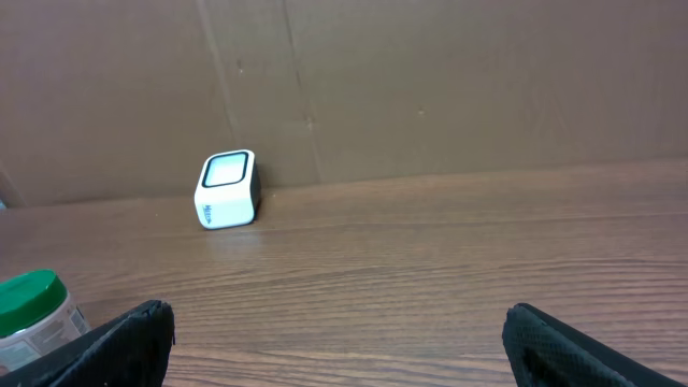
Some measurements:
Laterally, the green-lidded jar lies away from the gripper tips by 275 mm left.
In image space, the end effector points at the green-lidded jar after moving down.
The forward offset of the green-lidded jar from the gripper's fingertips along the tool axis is 166 mm.
